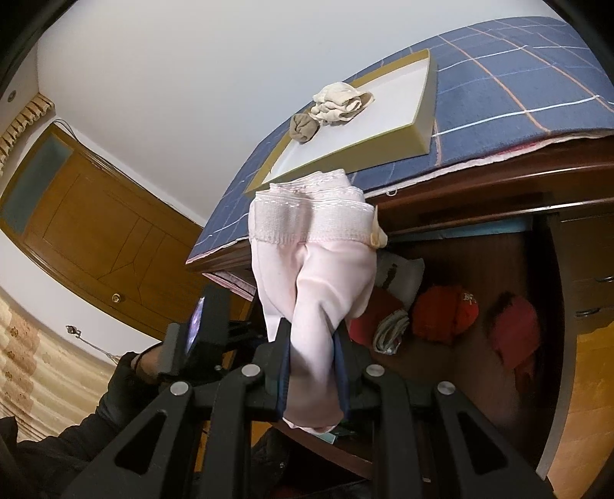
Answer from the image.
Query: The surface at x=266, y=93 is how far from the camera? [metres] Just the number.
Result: 0.62
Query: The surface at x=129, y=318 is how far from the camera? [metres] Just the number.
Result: 1.24
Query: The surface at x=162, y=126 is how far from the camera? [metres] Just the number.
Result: 0.82
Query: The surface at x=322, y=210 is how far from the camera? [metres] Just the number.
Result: 0.11
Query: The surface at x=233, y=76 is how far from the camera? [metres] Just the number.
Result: 0.57
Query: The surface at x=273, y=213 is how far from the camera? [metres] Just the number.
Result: 0.11
